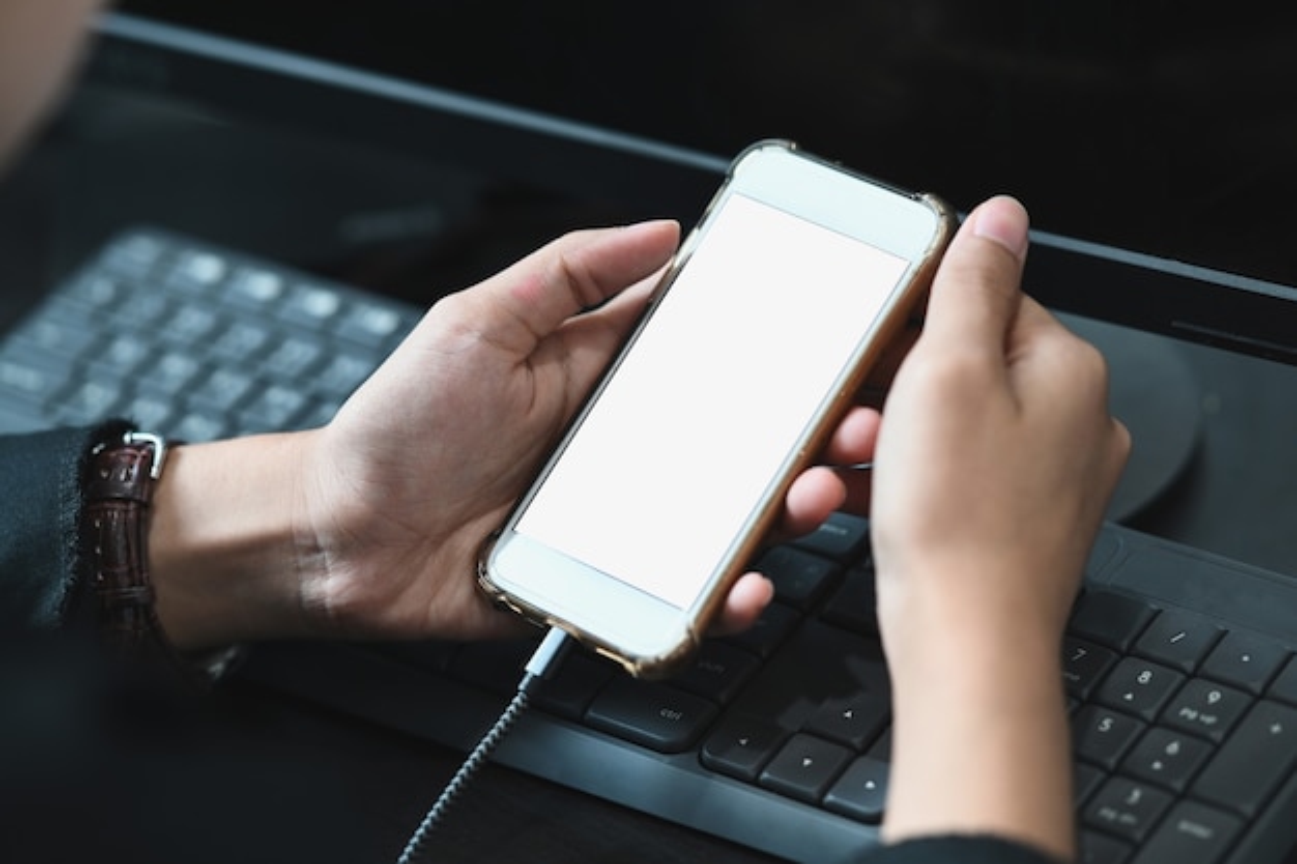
Prompt: Is it pixel column 1146, row 216 or pixel column 48, row 251 that's farther from the camera?
Response: Pixel column 48, row 251, it's more distant.

Prompt: Can you tell if pixel column 320, row 181 is closer to the camera than the smartphone @ column 715, row 407?
Response: No

Prompt: So how far away from us is pixel column 421, row 247 in this picture? In millimetres, please. No need to be exact.
Response: 894 millimetres.

Prompt: How far is pixel column 421, row 247 to the smartphone @ column 715, row 407? In millimetres, please. No need to be exact.
Response: The distance is about 244 millimetres.

Prompt: distance from camera to the leather watch strap @ column 125, row 539? In millimetres, please. No need to be exact.
Response: 715 millimetres from the camera.

